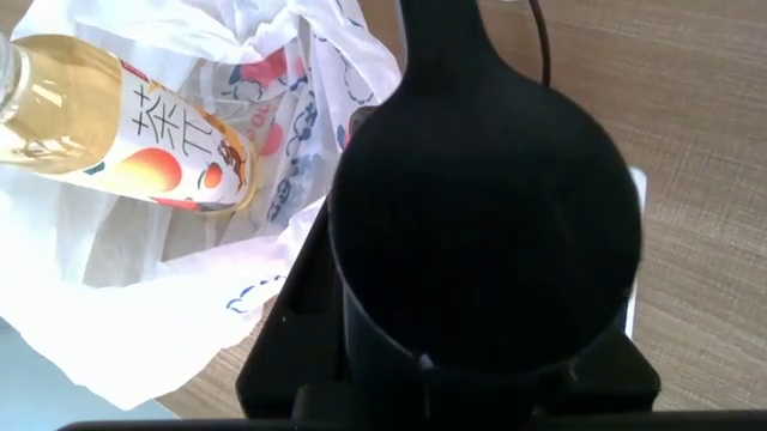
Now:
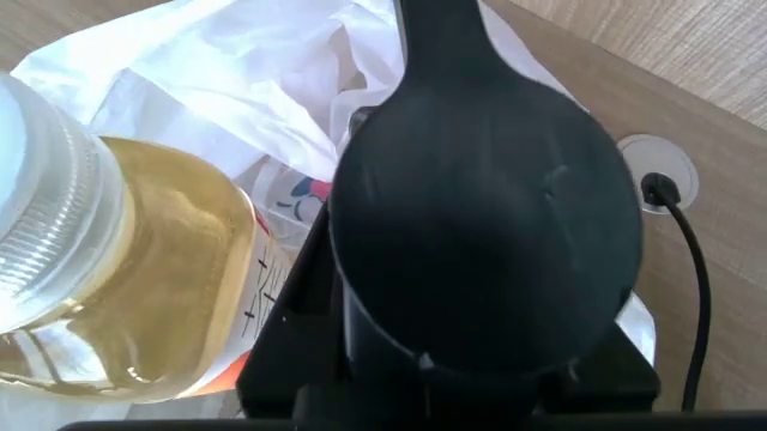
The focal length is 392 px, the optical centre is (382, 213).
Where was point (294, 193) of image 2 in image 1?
[230, 82]
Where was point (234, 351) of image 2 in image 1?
[135, 140]
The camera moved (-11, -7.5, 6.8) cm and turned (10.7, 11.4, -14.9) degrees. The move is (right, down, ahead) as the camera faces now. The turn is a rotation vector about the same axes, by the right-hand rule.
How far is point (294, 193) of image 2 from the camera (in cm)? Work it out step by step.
In image 1: (230, 82)
Lens distortion: small
Corrected for the turn = (230, 82) rotated by (-10.7, -11.4, 14.9) degrees = (176, 105)
Parallax in x = 176 − 294 = -118 px
Pixels from centre = 176 − 382 = -206 px
Depth = (focal length × move right − pixels from centre × move ahead) ÷ parallax = (392 × (-11) − (-206) × 6.8) ÷ (-118) = (-4312 − (-1400.8)) ÷ (-118) = -2911.2 ÷ (-118) = 24.7 cm
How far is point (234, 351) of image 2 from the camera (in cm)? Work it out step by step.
In image 1: (135, 140)
Lens distortion: small
Corrected for the turn = (135, 140) rotated by (-10.7, -11.4, 14.9) degrees = (44, 129)
Parallax in y = 129 − 351 = -222 px
Pixels from centre = 129 − 213 = -84 px
Depth = (focal length × move down − pixels from centre × move ahead) ÷ parallax = (392 × (-7.5) − (-84) × 6.8) ÷ (-222) = (-2940 − (-571.2)) ÷ (-222) = -2368.8 ÷ (-222) = 10.7 cm
